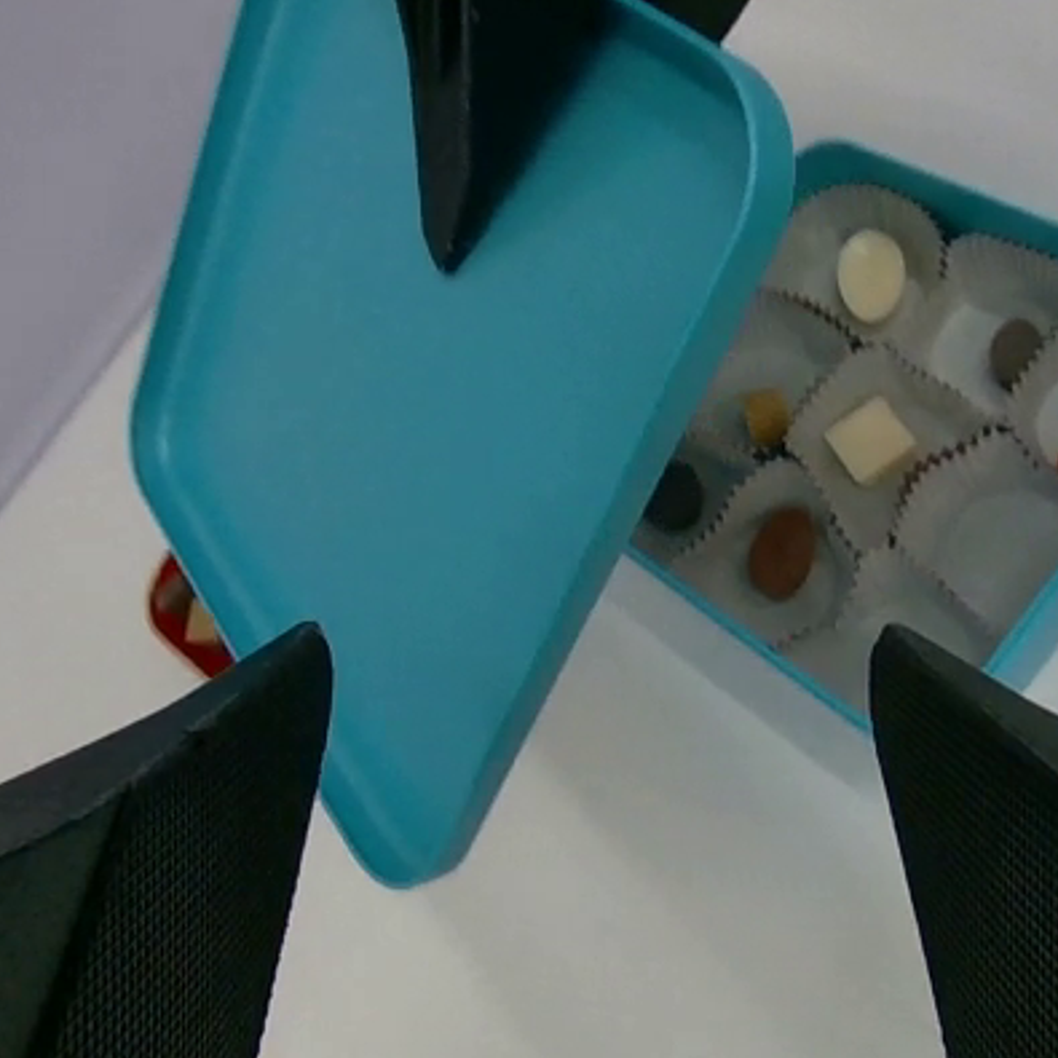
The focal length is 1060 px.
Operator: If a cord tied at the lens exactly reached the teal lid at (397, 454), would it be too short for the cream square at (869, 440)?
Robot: yes
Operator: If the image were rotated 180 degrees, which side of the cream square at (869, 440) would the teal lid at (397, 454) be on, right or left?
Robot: right
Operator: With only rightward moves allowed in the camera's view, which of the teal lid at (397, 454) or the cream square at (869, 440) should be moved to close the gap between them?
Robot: the teal lid
